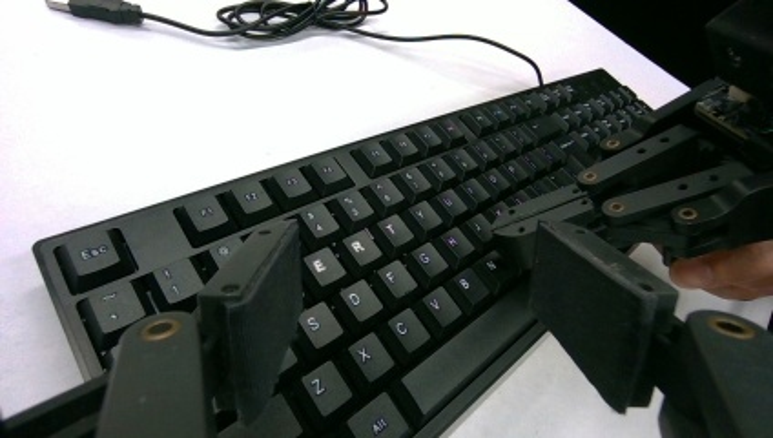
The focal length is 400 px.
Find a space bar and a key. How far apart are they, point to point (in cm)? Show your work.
Space bar: at (432, 382), depth ≈ 14.4 cm
Key: at (92, 258), depth ≈ 12.9 cm
Gap in the image plane ≈ 12.3 cm
Depth gap = 14.4 − 12.9 = 1.5 cm
Straight-line distance = √(gap in the image plane² + depth gap²) = √(12.3² + 1.5²) = 12.4 cm
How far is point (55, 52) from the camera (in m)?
0.20
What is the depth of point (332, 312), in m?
0.15
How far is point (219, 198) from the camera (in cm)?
16.0
